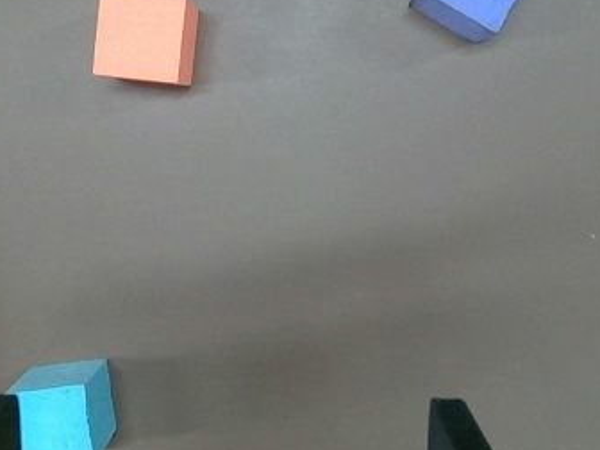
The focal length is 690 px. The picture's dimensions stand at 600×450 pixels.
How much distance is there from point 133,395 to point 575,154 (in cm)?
39.7

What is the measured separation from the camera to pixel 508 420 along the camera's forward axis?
57.1 cm

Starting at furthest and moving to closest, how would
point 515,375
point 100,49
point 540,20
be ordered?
point 515,375, point 540,20, point 100,49

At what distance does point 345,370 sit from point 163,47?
11.31 inches

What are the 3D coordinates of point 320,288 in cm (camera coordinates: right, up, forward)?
(1.5, -4.9, 55.4)

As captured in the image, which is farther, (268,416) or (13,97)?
(268,416)

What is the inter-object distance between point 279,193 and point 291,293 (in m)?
0.080

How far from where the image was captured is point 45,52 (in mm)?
524

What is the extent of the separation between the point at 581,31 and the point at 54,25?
408mm

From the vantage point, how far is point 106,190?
1.774ft

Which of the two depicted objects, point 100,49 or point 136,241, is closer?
point 100,49

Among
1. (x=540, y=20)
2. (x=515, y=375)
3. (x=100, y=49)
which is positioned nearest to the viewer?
(x=100, y=49)

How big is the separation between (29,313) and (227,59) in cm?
25.7

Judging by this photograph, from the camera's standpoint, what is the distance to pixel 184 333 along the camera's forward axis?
1.833 feet

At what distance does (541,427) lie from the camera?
22.51 inches

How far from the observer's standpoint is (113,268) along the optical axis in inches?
21.67

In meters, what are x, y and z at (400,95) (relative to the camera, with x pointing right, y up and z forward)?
(0.078, 0.101, 0.532)

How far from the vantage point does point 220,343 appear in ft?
1.838

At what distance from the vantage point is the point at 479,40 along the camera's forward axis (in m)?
0.505

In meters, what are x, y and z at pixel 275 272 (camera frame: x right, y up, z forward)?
(-0.020, -0.036, 0.552)

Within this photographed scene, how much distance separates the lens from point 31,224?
0.544m

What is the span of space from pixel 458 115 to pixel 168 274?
0.258 m

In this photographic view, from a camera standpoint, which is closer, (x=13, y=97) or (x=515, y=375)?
(x=13, y=97)
